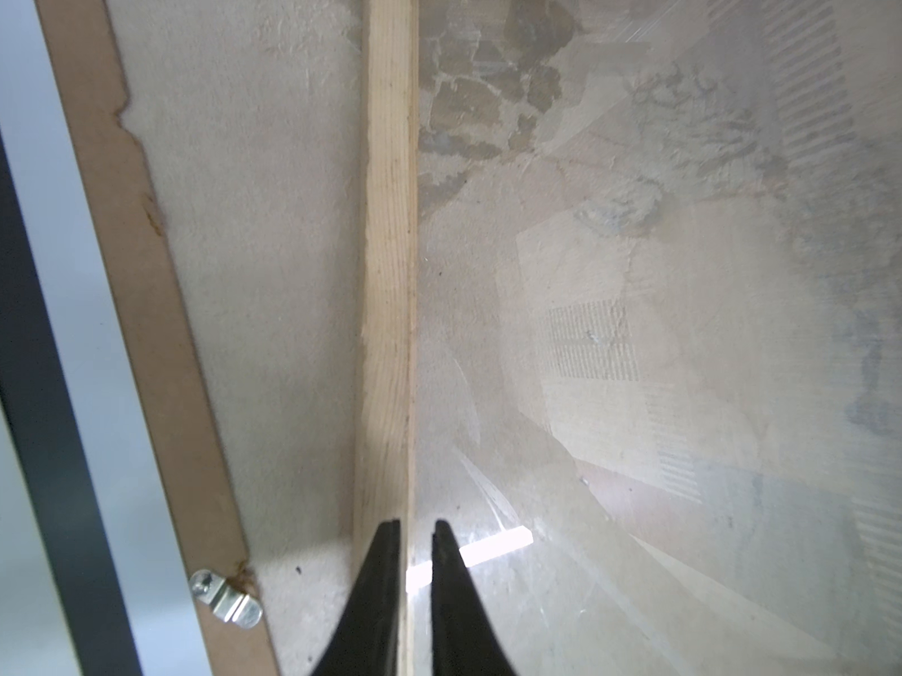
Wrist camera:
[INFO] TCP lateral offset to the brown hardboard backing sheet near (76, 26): 4.0 inches left
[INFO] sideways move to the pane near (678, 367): 4.6 inches right
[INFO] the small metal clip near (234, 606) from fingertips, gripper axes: 2.1 inches left / 1.4 inches down / 0.2 inches forward
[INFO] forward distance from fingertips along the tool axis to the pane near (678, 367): 3.0 inches
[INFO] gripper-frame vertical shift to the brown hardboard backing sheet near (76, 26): 4.4 inches up
